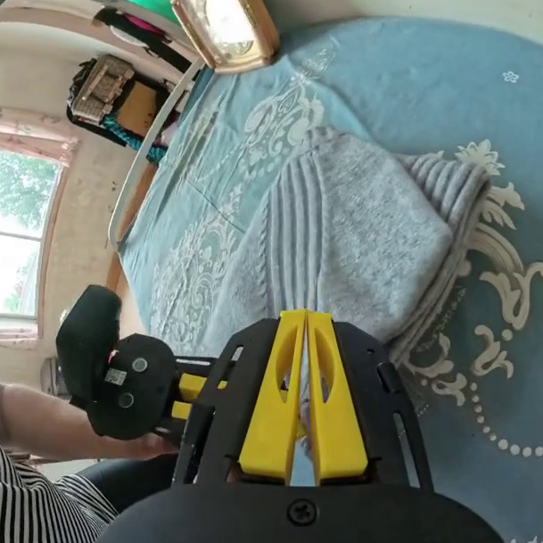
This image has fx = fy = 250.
The point at (x=394, y=269) — depth?
(a) 5.0 in (b) 17.2 in (c) 7.6 in (d) 11.4 in
Answer:
c
The point at (x=259, y=530) — depth?
(a) 1.3 in (b) 2.2 in
Answer:
a
The point at (x=374, y=106) — depth?
(a) 13.2 in (b) 34.3 in (c) 21.3 in (d) 8.2 in
Answer:
a
The point at (x=483, y=157) — depth?
(a) 38.5 in (b) 18.0 in (c) 3.9 in (d) 8.4 in
Answer:
d
The point at (x=157, y=332) — depth?
(a) 26.1 in (b) 105.0 in (c) 52.4 in (d) 210.4 in
Answer:
a
The point at (x=219, y=111) — depth?
(a) 39.3 in (b) 27.9 in (c) 55.5 in
Answer:
b
